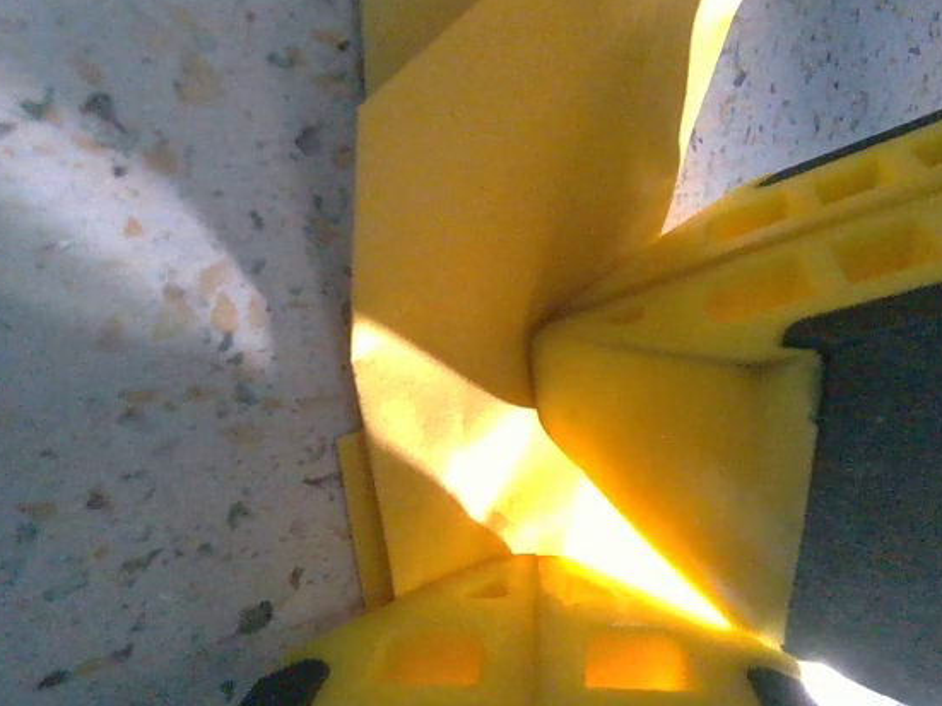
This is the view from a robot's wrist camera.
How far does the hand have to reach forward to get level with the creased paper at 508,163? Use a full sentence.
Only counting the approach direction, the creased paper at 508,163 is forward of the fingertip plane by 0.6 cm.
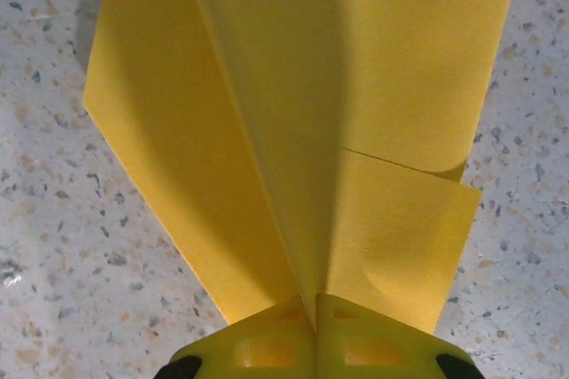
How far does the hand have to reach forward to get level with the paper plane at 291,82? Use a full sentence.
Only counting the approach direction, the paper plane at 291,82 is forward of the fingertip plane by 2.4 cm.
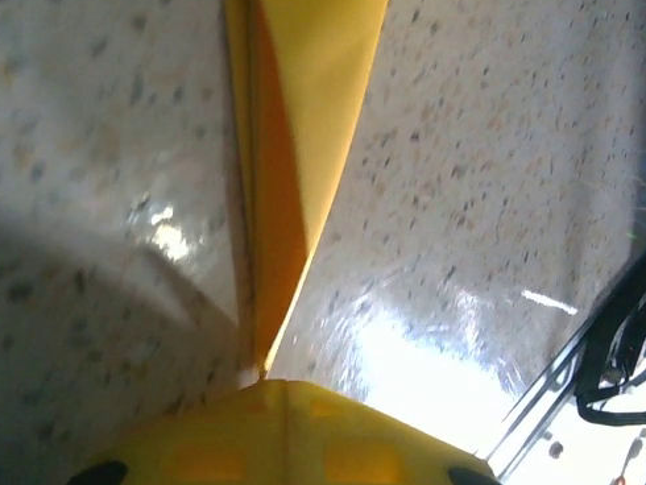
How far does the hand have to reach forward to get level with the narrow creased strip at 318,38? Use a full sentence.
Only counting the approach direction, the narrow creased strip at 318,38 is forward of the fingertip plane by 0.6 cm.
